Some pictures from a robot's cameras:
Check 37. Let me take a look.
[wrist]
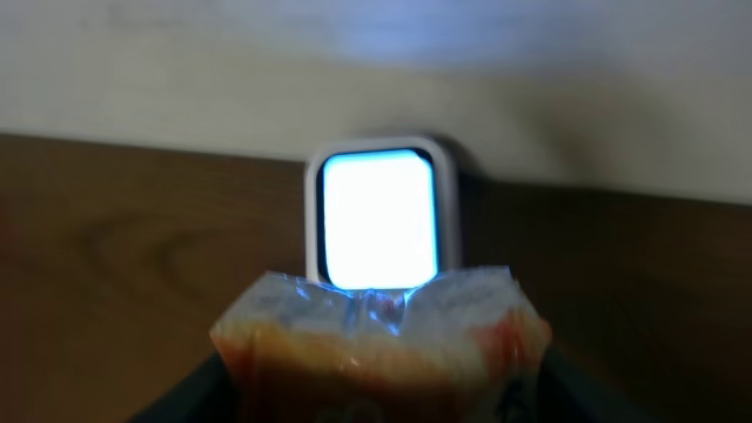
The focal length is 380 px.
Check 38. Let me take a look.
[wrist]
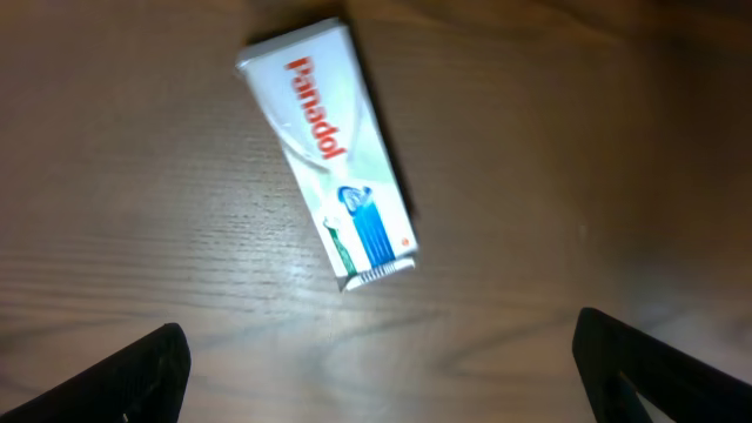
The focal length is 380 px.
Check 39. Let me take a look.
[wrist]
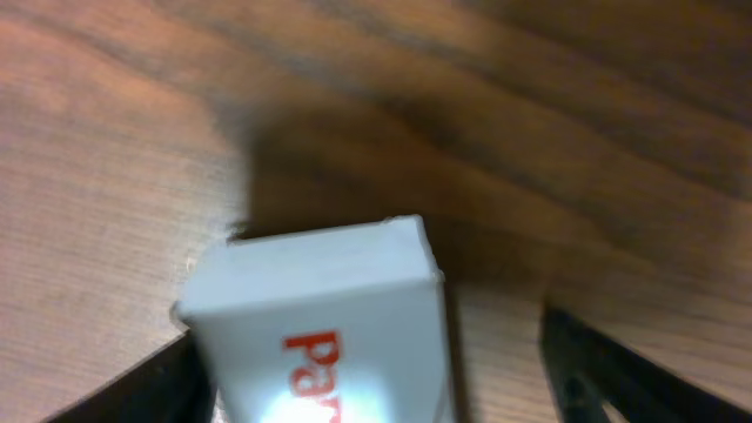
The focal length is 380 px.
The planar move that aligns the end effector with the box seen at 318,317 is 9 millimetres to the left and 25 millimetres up.
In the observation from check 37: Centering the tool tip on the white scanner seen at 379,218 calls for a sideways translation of 3 millimetres to the right.
